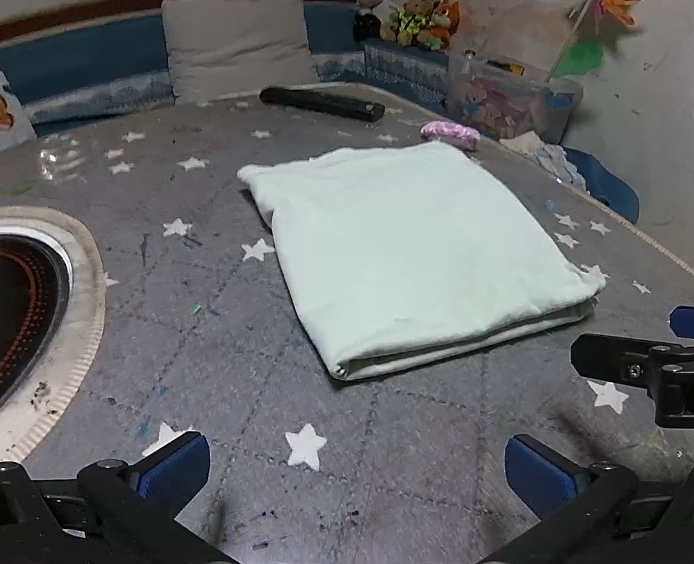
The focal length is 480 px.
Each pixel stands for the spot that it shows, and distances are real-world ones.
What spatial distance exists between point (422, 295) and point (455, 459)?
3.68 inches

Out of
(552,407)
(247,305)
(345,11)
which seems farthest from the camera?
(345,11)

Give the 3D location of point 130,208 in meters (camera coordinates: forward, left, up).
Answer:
(0.343, 0.170, 0.060)

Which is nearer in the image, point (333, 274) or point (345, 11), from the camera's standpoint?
point (333, 274)

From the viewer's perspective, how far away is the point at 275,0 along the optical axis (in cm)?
167.6

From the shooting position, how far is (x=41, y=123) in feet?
4.65

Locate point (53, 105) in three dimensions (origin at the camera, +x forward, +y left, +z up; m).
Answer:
(1.427, 1.079, 0.675)

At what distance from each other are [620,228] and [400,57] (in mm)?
1669

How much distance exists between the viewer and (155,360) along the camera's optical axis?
0.22 m

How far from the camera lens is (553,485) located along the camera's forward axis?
0.10 meters

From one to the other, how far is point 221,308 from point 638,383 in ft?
0.69

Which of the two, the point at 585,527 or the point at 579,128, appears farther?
the point at 579,128

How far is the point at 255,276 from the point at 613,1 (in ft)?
4.74

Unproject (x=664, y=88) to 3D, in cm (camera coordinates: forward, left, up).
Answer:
(113.9, -96.8, 62.4)

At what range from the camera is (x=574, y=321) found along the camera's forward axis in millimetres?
276

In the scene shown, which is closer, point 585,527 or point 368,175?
point 585,527

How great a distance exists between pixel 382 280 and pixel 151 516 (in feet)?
0.67

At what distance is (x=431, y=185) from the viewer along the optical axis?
34.0cm

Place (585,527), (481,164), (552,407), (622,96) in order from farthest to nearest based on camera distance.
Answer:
1. (622,96)
2. (481,164)
3. (552,407)
4. (585,527)

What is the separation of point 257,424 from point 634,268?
0.32 m

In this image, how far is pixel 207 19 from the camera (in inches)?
61.20

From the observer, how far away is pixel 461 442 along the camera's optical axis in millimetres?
198

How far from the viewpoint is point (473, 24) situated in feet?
5.55
